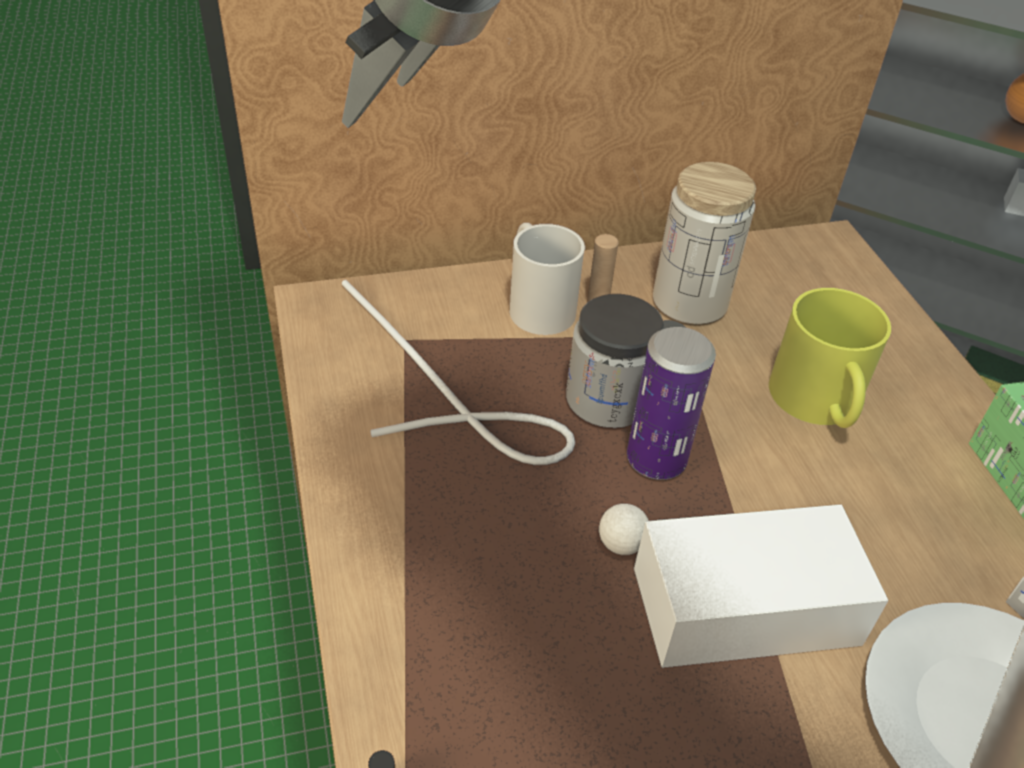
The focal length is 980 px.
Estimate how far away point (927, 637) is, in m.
0.73
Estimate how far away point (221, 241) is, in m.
2.26
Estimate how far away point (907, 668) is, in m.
0.71
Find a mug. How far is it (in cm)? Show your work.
Location: (545, 285)
Opposite edges: (541, 334), (551, 225)
Apparent span = √((551 − 541)² + (334 − 225)²) = 109 px
Actual span ≈ 10.8 cm
Depth = focal length × actual span / apparent span = 980 × 10.8 / 109 = 97.1 cm
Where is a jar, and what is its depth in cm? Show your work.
Location: (610, 358)
Opposite edges: (588, 421), (629, 295)
Apparent span = √((629 − 588)² + (421 − 295)²) = 133 px
Actual span ≈ 11.8 cm
Depth = focal length × actual span / apparent span = 980 × 11.8 / 133 = 86.9 cm
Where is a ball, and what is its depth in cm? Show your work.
Location: (622, 528)
Opposite edges: (614, 551), (629, 505)
Apparent span = √((629 − 614)² + (551 − 505)²) = 48 px
Actual span ≈ 3.7 cm
Depth = focal length × actual span / apparent span = 980 × 3.7 / 48 = 75.5 cm
